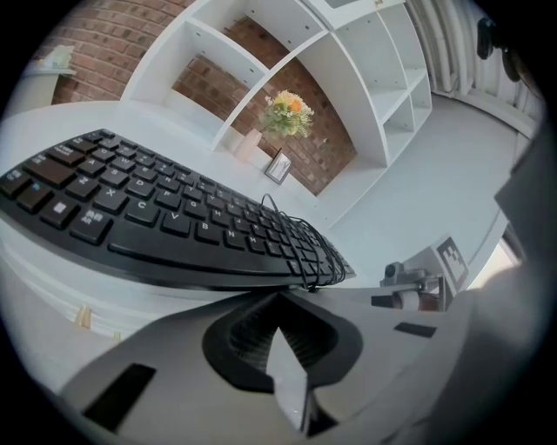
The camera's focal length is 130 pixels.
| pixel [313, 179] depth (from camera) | 85.5 cm. |
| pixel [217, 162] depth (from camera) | 27.5 cm. |
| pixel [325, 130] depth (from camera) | 64.4 cm. |
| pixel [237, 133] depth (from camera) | 46.1 cm. |
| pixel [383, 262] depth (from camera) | 54.3 cm. |
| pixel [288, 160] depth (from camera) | 61.8 cm. |
